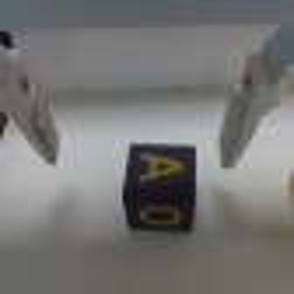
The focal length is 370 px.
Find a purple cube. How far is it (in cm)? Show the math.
Location: (159, 190)
Endpoints: (159, 145), (159, 229)
Span in the image = 229 - 145 = 84 px
Actual span ≈ 4.4 cm
Depth = focal length * actual span / span in the image = 370 * 4.4 / 84 = 19.4 cm
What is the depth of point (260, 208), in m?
0.206
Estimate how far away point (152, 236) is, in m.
0.198
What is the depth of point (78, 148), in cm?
23.9
